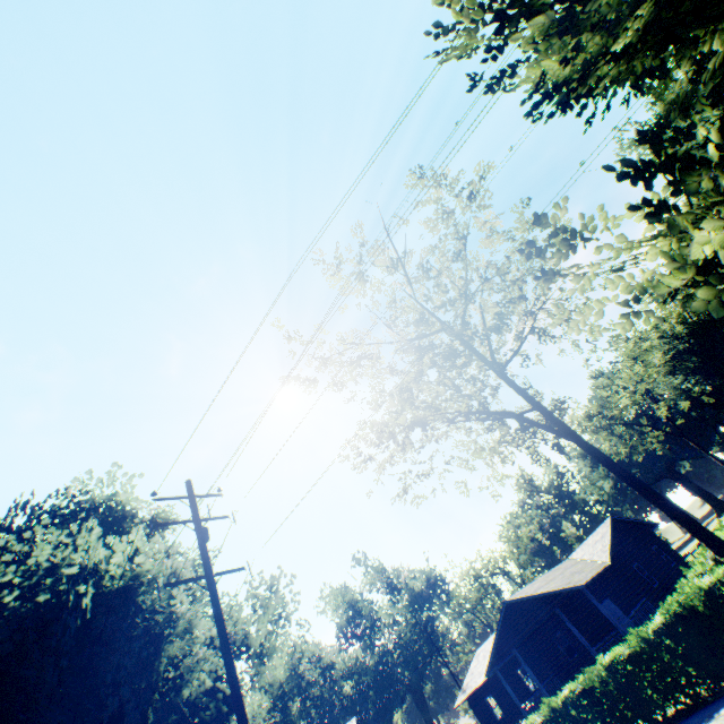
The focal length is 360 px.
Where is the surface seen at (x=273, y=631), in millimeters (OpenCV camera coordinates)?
(-5627, 17096, 22938)

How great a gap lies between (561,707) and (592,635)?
1474cm

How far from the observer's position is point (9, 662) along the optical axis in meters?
14.5

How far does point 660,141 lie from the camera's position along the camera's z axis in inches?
54.7

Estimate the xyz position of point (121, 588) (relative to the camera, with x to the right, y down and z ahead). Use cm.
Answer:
(-1072, 1011, 1614)

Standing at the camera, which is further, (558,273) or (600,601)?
(600,601)

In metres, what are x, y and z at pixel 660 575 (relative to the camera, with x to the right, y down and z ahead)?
(21.77, 15.57, 26.44)

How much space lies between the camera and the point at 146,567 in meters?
16.8

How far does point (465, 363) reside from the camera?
2008 cm

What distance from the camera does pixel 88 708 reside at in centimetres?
1625

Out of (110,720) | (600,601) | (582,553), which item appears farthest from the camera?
(582,553)

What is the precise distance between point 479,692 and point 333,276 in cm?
3877

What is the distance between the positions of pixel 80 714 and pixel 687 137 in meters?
23.8

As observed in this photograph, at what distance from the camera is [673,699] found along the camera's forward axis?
12266 mm

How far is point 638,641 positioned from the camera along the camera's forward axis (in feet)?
42.8

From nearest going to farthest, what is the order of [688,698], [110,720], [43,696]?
[688,698] < [43,696] < [110,720]

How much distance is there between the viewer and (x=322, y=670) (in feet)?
259

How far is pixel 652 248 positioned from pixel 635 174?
1.26m

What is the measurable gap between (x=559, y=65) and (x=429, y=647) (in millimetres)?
101636

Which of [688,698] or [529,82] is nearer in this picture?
[529,82]

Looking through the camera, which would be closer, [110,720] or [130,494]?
[110,720]

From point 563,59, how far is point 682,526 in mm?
19888

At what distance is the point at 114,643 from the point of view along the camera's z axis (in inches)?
618
